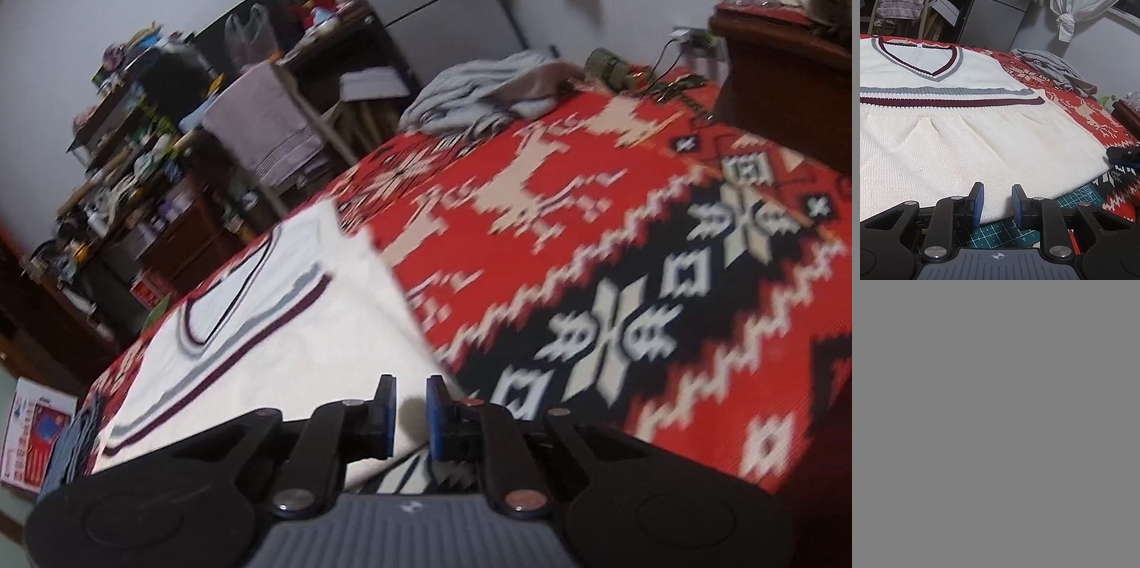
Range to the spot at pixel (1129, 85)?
108.6 cm
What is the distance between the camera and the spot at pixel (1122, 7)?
113.3 cm
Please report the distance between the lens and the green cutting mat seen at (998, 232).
14.8 cm
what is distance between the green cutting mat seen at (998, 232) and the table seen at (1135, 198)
22.9 cm
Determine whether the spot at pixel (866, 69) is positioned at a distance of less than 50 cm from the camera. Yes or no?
yes
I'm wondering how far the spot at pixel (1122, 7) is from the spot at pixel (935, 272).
174.1 cm
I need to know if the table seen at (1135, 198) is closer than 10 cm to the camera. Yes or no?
no
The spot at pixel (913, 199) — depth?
13.9 cm
